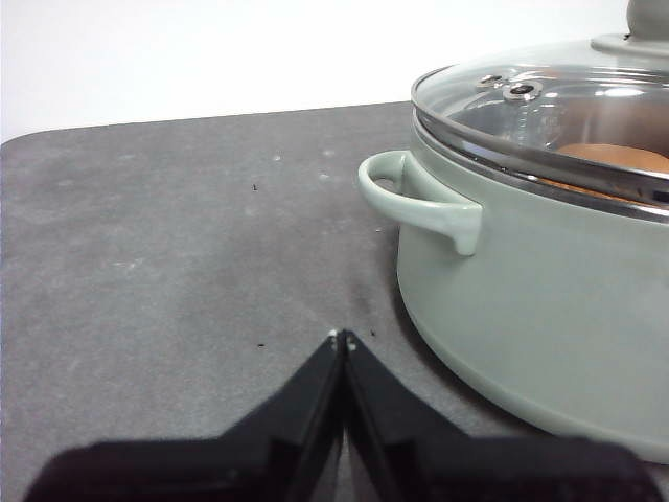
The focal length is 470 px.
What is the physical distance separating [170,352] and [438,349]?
16.8cm

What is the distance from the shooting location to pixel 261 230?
0.43m

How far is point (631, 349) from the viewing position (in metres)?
0.18

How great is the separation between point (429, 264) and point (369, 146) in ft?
1.25

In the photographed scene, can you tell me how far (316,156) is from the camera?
57.8 centimetres

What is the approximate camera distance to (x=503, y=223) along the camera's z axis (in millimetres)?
193

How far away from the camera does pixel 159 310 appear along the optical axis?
340mm

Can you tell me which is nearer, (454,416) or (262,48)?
(454,416)

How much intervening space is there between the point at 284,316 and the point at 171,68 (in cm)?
51.3

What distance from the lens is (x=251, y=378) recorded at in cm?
28.4

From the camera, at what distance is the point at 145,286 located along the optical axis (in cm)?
36.4

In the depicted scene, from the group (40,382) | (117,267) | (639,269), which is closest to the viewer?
(639,269)

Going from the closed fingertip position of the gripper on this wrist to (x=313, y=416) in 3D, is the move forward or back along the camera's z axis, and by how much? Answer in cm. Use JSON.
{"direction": "back", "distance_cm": 4.8}

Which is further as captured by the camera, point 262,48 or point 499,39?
point 499,39

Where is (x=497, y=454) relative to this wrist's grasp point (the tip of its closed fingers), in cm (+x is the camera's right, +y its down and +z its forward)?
(1.8, -0.4, -7.8)

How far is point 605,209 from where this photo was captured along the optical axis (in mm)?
165

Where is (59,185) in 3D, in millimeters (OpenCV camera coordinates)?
(-313, -73, 528)

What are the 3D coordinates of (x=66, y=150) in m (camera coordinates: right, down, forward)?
(-0.360, -0.133, 0.623)

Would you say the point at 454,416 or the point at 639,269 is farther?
the point at 454,416

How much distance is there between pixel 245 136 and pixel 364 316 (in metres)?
0.40

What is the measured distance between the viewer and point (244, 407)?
0.27m

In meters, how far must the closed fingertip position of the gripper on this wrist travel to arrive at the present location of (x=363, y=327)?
0.19

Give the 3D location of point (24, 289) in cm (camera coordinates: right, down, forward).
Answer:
(-24.4, 2.9, 36.6)

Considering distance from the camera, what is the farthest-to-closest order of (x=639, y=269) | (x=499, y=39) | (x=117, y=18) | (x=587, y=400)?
(x=499, y=39), (x=117, y=18), (x=587, y=400), (x=639, y=269)

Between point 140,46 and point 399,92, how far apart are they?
1.277 feet

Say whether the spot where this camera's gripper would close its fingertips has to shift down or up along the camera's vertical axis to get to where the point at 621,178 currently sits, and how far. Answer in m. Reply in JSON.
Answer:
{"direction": "up", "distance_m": 0.051}

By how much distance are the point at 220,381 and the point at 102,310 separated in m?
0.12
